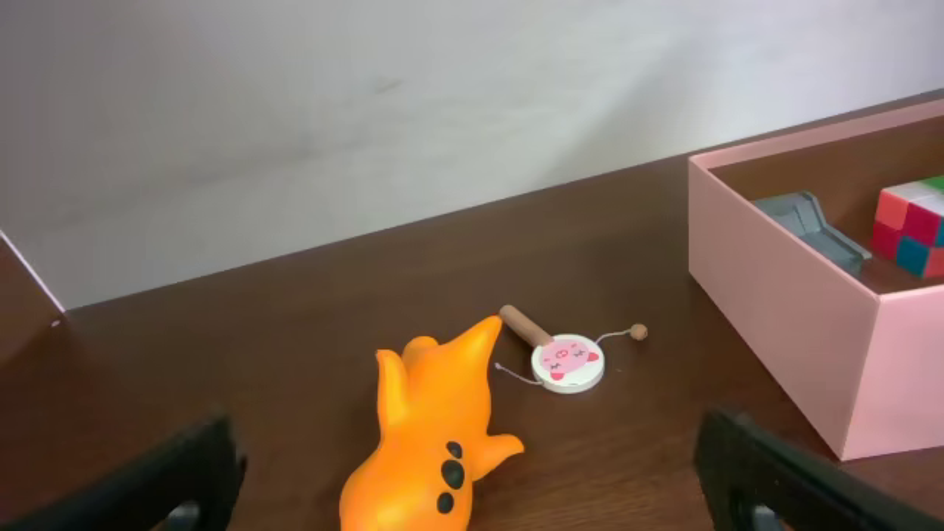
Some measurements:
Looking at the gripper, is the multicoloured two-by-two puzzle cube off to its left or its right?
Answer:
right
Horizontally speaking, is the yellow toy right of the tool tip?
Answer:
no
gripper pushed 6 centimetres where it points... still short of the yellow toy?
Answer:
yes
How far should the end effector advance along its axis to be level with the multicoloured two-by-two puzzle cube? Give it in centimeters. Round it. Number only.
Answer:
24
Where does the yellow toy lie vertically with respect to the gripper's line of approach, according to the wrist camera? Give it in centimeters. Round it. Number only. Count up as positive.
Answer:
-11
